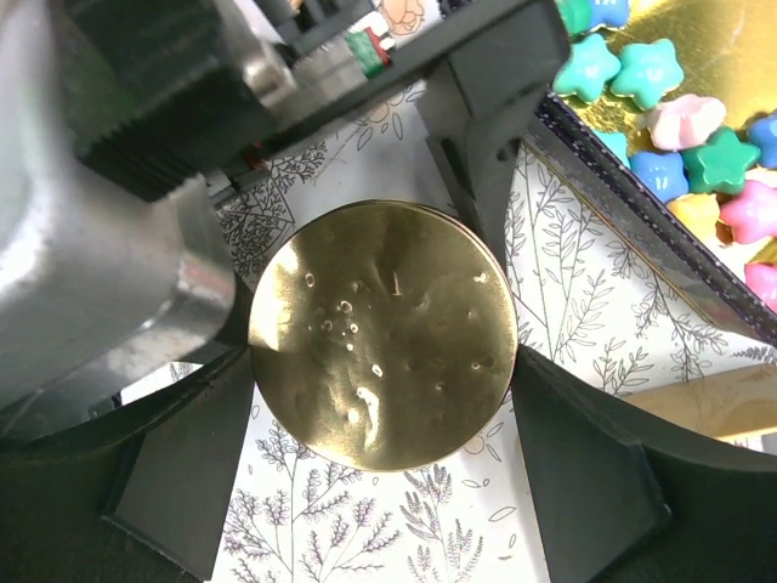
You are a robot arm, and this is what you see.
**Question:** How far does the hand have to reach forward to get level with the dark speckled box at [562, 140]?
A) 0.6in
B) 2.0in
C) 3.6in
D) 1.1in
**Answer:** B

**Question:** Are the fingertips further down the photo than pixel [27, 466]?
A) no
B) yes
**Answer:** A

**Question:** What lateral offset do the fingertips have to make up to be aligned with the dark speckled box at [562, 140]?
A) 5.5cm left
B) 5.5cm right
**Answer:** B

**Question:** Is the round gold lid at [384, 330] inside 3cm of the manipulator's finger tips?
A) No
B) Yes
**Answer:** B

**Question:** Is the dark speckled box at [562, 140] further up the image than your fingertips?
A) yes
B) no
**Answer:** A

